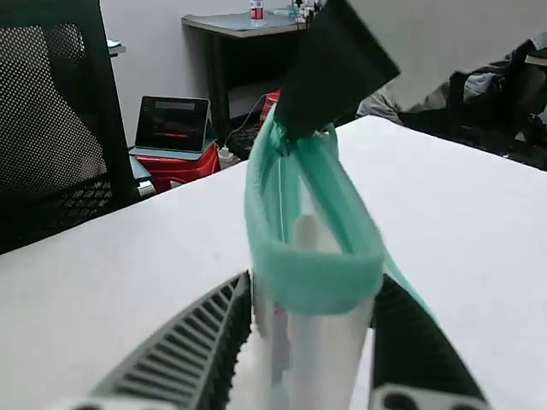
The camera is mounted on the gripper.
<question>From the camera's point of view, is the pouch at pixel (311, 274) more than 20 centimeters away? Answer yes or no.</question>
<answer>No.</answer>
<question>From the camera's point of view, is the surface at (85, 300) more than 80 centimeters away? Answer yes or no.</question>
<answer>No.</answer>
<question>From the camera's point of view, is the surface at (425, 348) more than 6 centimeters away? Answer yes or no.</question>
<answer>Yes.</answer>
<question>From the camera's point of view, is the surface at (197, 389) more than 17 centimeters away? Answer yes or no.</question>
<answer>No.</answer>
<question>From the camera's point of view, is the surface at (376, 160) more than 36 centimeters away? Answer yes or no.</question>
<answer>Yes.</answer>
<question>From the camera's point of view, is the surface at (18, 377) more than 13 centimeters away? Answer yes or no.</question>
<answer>Yes.</answer>
